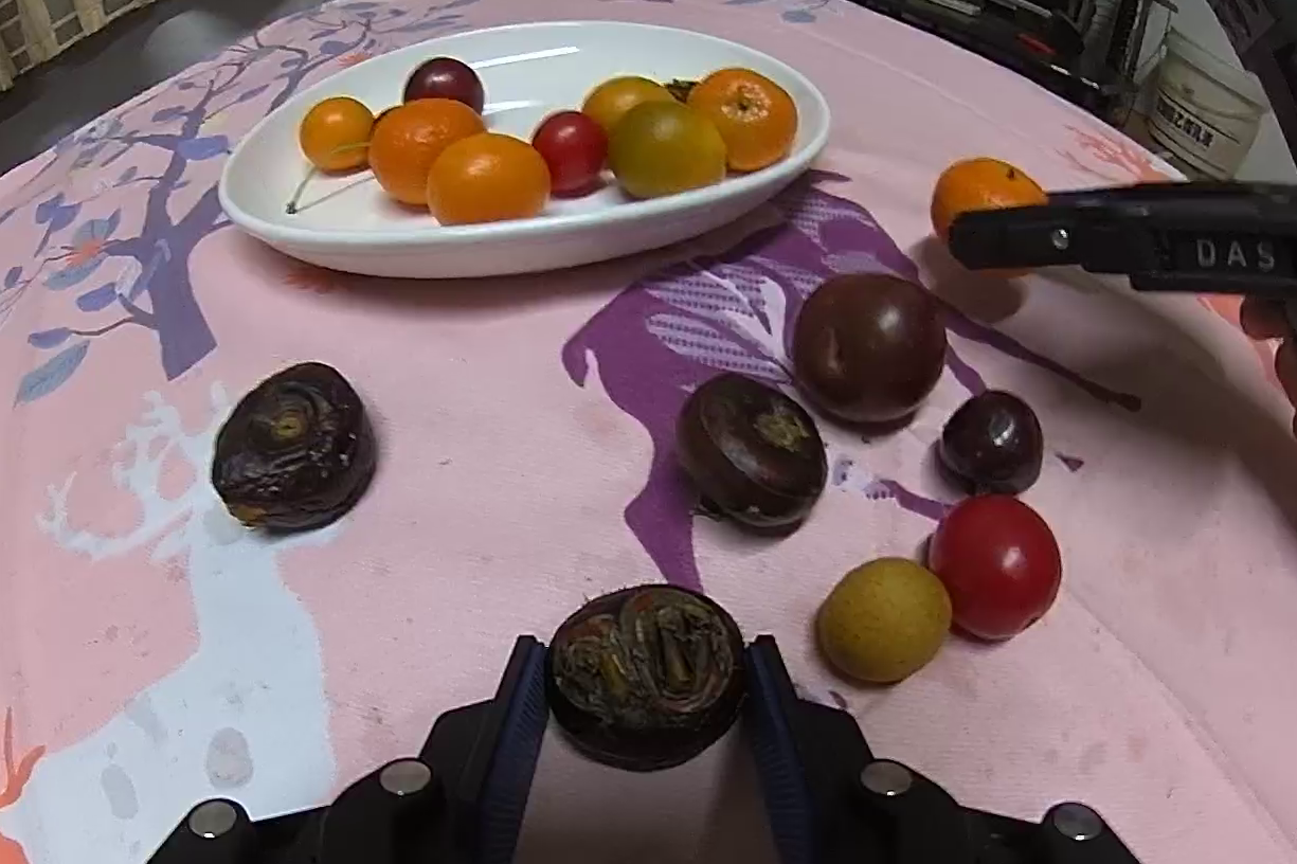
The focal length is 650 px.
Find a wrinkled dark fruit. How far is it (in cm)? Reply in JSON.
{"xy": [648, 679], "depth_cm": 11.1}
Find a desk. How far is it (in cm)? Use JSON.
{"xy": [463, 541], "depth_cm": 14.9}
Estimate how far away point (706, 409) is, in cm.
13.7
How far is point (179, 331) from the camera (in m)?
0.19
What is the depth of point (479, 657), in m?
0.13
